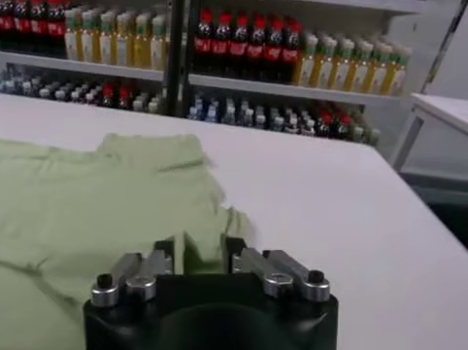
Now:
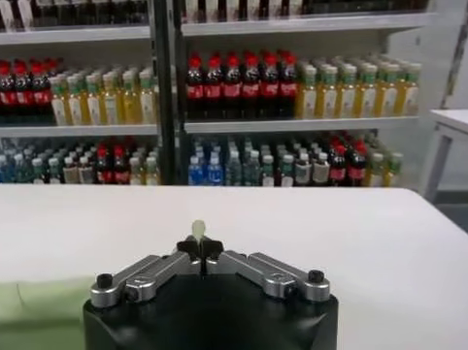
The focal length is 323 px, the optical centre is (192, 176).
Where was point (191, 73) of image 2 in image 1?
[201, 26]
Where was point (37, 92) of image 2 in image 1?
[51, 23]
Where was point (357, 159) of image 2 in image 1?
[340, 130]
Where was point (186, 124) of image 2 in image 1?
[190, 75]
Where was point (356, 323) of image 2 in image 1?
[305, 216]
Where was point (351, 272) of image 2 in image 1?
[309, 190]
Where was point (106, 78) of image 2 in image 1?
[120, 18]
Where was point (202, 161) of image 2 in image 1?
[200, 113]
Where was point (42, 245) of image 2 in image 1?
[75, 145]
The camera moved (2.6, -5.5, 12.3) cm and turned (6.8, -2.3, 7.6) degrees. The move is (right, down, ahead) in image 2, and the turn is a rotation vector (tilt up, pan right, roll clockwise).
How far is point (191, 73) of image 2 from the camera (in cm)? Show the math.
Same point in image 1: (201, 26)
Lens distortion: small
Without the rotation = (201, 26) rotated by (-6.8, 2.3, -7.6) degrees = (197, 69)
Parallax in x = 197 - 191 = 6 px, too small to triangulate
Depth by eye ~ 121.8 cm
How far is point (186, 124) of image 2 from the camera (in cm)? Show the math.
Same point in image 1: (190, 75)
Lens distortion: small
Without the rotation = (190, 75) rotated by (-6.8, 2.3, -7.6) degrees = (192, 116)
Parallax in y = 116 - 124 = -8 px, too small to triangulate
Depth by eye ~ 124.6 cm
